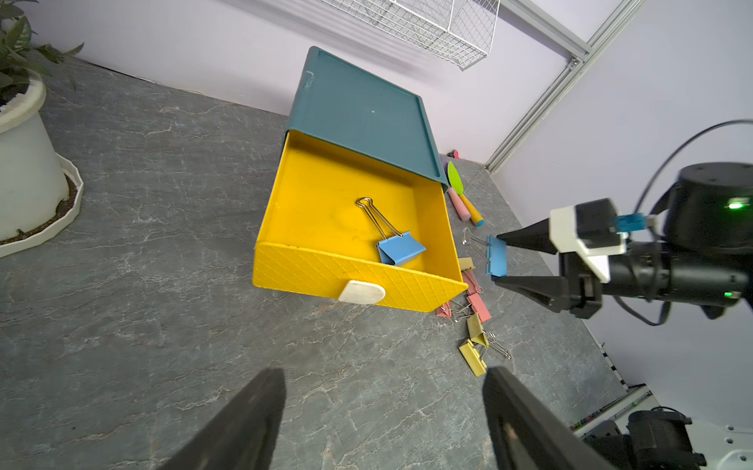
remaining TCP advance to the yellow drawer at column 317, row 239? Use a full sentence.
To be level with the yellow drawer at column 317, row 239, the gripper must still advance 169 mm.
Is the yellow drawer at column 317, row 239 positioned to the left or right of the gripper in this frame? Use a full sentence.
Compared with the jaws, the yellow drawer at column 317, row 239 is off to the left.
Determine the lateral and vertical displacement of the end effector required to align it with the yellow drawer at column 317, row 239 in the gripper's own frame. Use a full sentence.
Aligning the claw with the yellow drawer at column 317, row 239 in the gripper frame takes 61 mm to the left and 37 mm down.
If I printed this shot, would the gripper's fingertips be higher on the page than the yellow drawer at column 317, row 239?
No.
